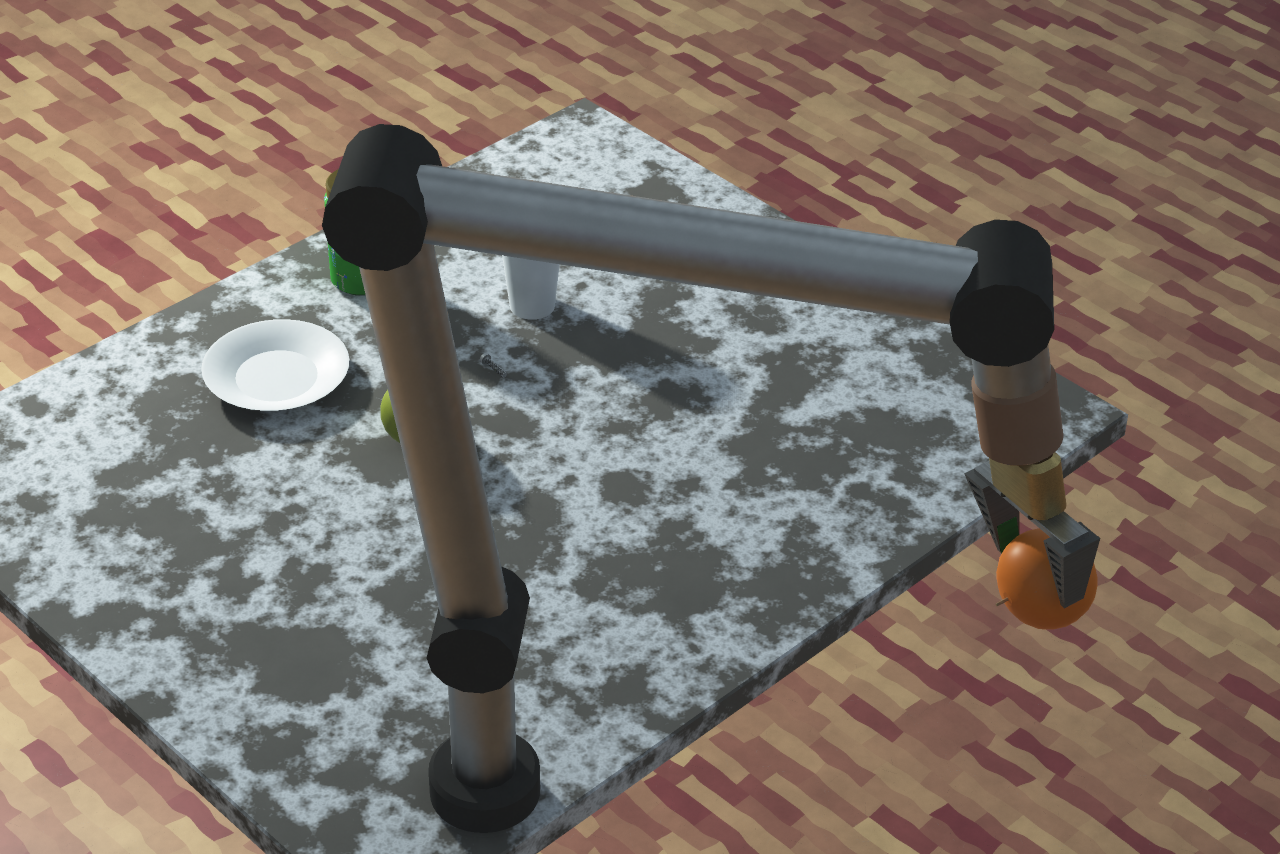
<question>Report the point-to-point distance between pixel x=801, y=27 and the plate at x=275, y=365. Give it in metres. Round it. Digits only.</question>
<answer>2.5</answer>
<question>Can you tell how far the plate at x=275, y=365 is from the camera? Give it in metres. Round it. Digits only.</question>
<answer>2.5</answer>
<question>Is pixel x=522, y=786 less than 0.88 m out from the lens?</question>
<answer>No</answer>
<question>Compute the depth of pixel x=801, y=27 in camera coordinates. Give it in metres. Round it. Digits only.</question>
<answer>4.8</answer>
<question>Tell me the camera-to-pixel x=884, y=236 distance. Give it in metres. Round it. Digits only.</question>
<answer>1.7</answer>
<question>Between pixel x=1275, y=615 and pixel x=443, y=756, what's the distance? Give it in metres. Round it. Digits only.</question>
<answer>1.8</answer>
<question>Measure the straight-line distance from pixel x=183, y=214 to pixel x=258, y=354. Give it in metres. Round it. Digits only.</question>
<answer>1.8</answer>
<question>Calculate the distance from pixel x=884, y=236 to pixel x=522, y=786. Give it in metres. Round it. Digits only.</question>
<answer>0.6</answer>
